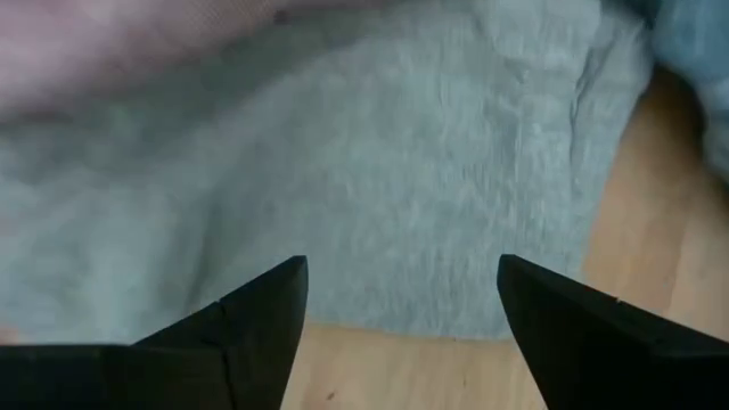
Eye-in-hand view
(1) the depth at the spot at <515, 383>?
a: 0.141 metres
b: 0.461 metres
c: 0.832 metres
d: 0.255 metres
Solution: a
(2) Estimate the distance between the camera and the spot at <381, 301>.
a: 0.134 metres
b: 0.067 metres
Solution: a
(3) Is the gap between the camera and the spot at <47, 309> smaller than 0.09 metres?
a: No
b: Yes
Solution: a
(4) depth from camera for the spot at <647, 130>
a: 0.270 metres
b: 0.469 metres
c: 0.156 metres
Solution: c
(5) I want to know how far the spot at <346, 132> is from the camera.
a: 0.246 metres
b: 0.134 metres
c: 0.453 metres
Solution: b
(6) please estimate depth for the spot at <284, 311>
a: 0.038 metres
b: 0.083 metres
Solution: b
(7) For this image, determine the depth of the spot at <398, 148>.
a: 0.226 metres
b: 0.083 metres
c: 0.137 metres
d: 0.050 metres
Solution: c
